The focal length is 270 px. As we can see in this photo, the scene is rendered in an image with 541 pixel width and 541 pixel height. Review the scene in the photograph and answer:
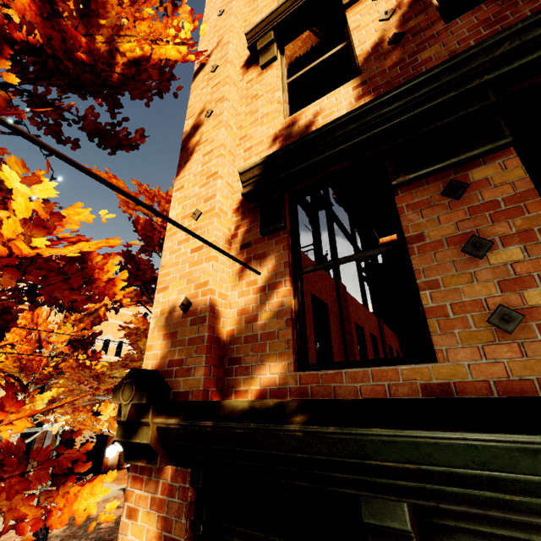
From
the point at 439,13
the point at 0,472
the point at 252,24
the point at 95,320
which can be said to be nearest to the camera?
the point at 0,472

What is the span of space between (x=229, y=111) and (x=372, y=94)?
2075 millimetres

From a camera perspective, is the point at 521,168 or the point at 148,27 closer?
the point at 521,168

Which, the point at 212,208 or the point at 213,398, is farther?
the point at 212,208

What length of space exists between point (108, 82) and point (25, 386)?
3.47 metres

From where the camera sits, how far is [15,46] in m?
2.84

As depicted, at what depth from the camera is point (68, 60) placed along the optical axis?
2949 mm

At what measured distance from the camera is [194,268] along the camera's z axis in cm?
296

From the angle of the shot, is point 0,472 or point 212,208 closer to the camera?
point 0,472

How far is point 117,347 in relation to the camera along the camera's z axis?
1953 centimetres

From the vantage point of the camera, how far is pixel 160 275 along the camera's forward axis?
3273 mm

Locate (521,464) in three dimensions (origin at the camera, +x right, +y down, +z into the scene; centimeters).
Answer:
(108, 83, 116)

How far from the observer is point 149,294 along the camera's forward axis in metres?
6.72

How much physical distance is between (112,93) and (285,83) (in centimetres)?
230

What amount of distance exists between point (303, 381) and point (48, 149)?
80.9 inches

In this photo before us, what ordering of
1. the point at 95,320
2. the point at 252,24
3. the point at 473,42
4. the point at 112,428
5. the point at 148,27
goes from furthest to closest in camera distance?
1. the point at 95,320
2. the point at 112,428
3. the point at 252,24
4. the point at 148,27
5. the point at 473,42

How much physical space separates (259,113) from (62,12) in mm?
2227

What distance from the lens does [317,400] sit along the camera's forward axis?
6.08 feet

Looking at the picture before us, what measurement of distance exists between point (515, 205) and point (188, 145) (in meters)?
3.94

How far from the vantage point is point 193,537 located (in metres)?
2.09

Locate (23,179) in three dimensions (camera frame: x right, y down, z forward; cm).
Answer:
(-126, -46, 138)

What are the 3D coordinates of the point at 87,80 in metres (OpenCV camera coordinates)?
(-2.09, -2.16, 3.09)

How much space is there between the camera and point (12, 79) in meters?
1.81
